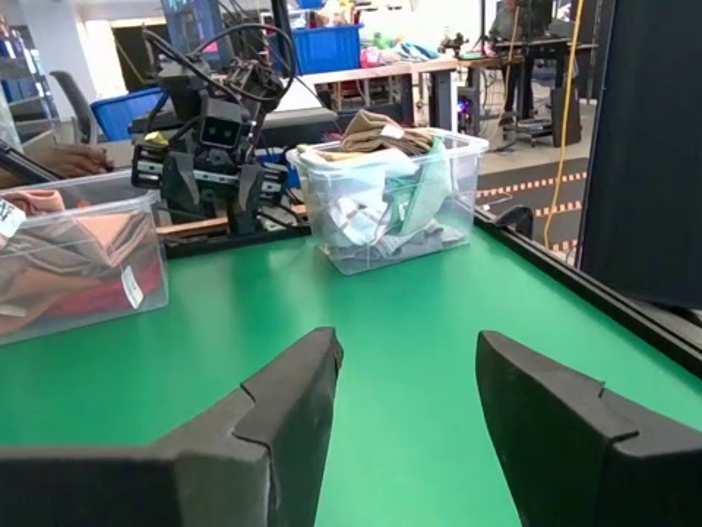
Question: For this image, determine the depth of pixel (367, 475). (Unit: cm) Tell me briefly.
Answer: 34.6 cm or so.

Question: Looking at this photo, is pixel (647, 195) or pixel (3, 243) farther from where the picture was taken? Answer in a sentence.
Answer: It's pixel (647, 195).

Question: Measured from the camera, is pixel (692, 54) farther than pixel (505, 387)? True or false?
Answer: true

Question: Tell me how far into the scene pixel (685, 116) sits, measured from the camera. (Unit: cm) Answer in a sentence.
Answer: Pixel (685, 116) sits about 170.6 cm away.

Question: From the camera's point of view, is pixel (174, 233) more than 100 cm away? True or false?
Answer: false

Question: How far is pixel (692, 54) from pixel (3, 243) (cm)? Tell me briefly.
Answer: roughly 205.7 cm

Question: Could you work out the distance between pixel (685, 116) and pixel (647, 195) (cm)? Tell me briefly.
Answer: Looks like 32.3 cm.

